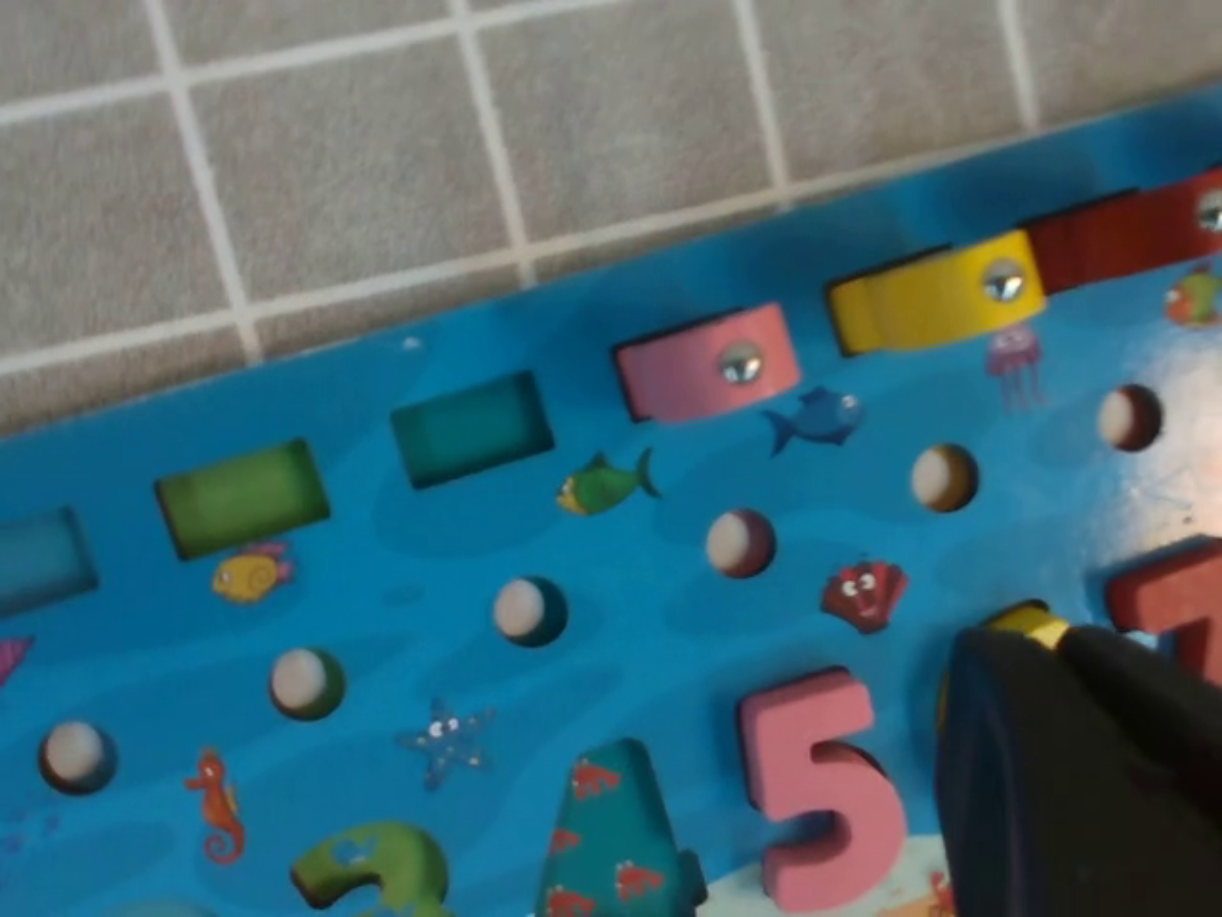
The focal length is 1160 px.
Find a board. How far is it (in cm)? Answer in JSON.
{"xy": [260, 650], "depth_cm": 19.3}
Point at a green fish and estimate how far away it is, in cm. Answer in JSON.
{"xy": [596, 488], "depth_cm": 20.0}
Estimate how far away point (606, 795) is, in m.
0.206
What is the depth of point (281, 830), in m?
0.197
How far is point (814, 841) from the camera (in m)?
0.206
